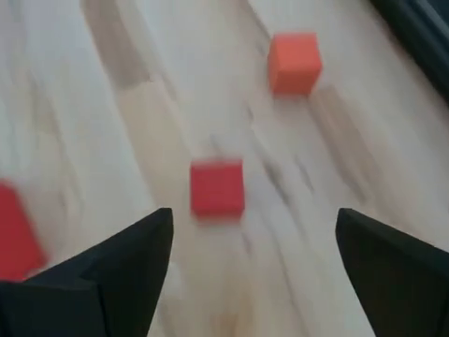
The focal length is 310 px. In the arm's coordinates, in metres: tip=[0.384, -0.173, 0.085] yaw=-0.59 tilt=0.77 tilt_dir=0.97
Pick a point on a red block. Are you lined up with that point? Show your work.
Red block: pixel (7, 252)
Where the gripper would land if lowered vertically: (244, 256)
Error right in the image ≈ -0.137 m
Error up in the image ≈ -0.002 m
Image right, in the arm's axes = (cos(yaw), sin(yaw)) = (cos(-0.59), sin(-0.59)) = (0.831, -0.556)
Image up, in the arm's axes = (-sin(yaw), cos(yaw)) = (0.556, 0.831)
Move = error right × image right + error up × image up = -0.137 × (0.831, -0.556) + (-0.002) × (0.556, 0.831) = (-0.115, 0.075) m
Goal = tip + move = (0.384, -0.173) + (-0.115, 0.075) = (0.269, -0.098) m
Length of the move = √((-0.115)² + 0.075²) = 0.137 m
Lined up (within 0.02 m)? 0.137 ≥ 0.02, so no
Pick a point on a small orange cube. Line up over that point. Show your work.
Small orange cube: pixel (294, 55)
Where the gripper would land if lowered vertically: (244, 256)
Error right in the image ≈ 0.033 m
Error up in the image ≈ 0.125 m
Image right, in the arm's axes = (cos(yaw), sin(yaw)) = (cos(-0.59), sin(-0.59)) = (0.831, -0.556)
Image up, in the arm's axes = (-sin(yaw), cos(yaw)) = (0.556, 0.831)
Move = error right × image right + error up × image up = 0.033 × (0.831, -0.556) + 0.125 × (0.556, 0.831) = (0.097, 0.086) m
Goal = tip + move = (0.384, -0.173) + (0.097, 0.086) = (0.481, -0.087) m
Length of the move = √(0.097² + 0.086²) = 0.130 m
Lined up before the move (within 0.02 m)? 0.130 ≥ 0.02, so no
